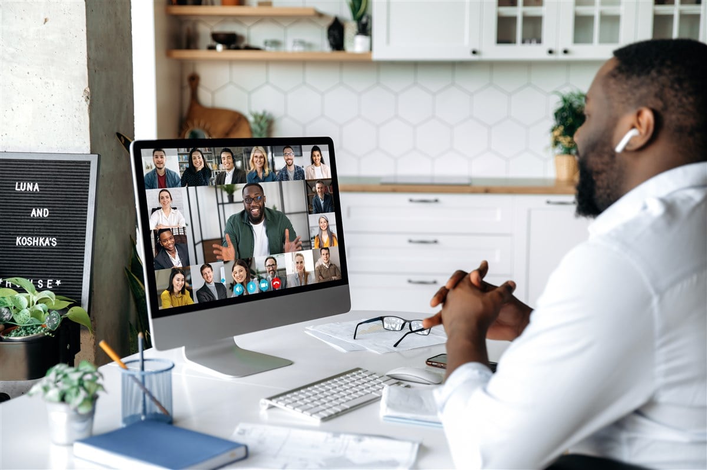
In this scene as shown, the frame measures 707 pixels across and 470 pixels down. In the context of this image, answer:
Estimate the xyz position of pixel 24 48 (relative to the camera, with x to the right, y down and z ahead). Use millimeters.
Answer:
(-856, -485, 1831)

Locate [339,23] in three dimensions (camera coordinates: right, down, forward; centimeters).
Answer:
(-8, -116, 387)

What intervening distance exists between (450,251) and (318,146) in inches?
82.5

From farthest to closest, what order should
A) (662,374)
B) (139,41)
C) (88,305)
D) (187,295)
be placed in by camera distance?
(139,41) → (88,305) → (187,295) → (662,374)

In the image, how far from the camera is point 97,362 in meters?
1.90

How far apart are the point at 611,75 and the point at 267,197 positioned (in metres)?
0.71

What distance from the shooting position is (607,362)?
0.85 metres

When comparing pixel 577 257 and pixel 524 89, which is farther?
pixel 524 89

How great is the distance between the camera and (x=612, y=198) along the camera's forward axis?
107cm

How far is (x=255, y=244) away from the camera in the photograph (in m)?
1.41

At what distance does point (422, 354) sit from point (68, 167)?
1029 millimetres

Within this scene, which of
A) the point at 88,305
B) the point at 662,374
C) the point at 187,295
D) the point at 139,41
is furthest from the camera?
the point at 139,41

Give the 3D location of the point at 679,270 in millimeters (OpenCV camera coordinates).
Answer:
(406, 44, 877)

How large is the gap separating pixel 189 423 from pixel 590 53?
318 cm

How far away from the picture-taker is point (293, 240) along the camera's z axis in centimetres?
148

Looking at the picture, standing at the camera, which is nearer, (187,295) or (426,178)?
(187,295)

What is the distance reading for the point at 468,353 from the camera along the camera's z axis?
110cm

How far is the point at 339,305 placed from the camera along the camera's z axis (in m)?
1.58

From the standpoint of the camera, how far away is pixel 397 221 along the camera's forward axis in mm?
3551

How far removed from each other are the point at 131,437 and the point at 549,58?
10.6ft

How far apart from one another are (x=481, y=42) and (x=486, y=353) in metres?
2.86

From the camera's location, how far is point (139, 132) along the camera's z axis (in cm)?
383

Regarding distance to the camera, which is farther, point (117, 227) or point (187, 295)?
point (117, 227)
